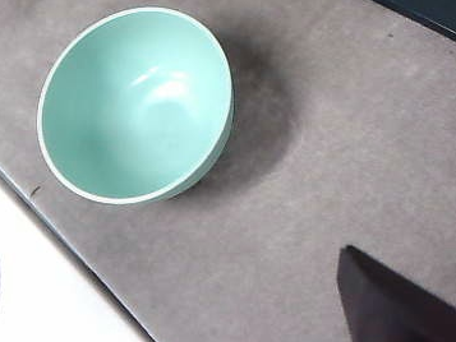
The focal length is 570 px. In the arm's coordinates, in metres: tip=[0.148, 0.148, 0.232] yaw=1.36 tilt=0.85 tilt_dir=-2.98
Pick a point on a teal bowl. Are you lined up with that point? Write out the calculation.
Teal bowl: at (134, 120)
Going straight down, the gripper lands at: (320, 334)
Gap right in the picture ≈ -0.106 m
Gap up in the picture ≈ 0.135 m
Picture right, in the arm's axes = (cos(yaw), sin(yaw)) = (cos(1.36), sin(1.36)) = (0.209, 0.978)
Picture up, in the arm's axes = (-sin(yaw), cos(yaw)) = (-0.978, 0.209)
Move = gap right × picture right + gap up × picture up = -0.106 × (0.209, 0.978) + 0.135 × (-0.978, 0.209) = (-0.154, -0.075) m
Target = tip + move = (0.148, 0.148) + (-0.154, -0.075) = (-0.006, 0.073) m
Length of the move = √((-0.154)² + (-0.075)²) = 0.171 m
Lined up (within 0.02 m)? 0.171 ≥ 0.02, so no
